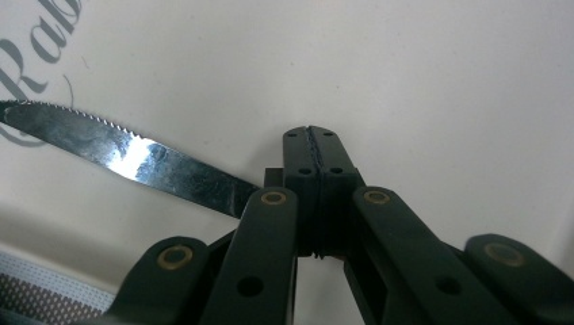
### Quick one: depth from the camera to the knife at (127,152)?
Approx. 104 mm.

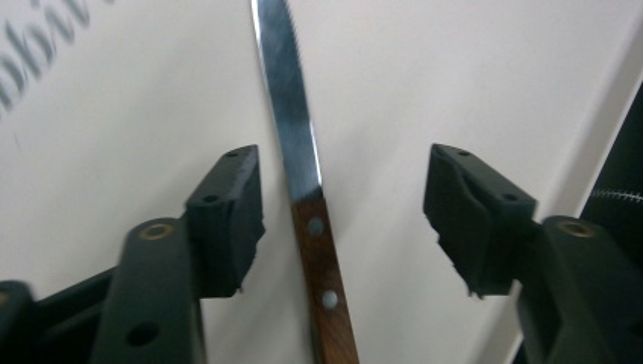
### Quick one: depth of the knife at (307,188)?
Approx. 130 mm.

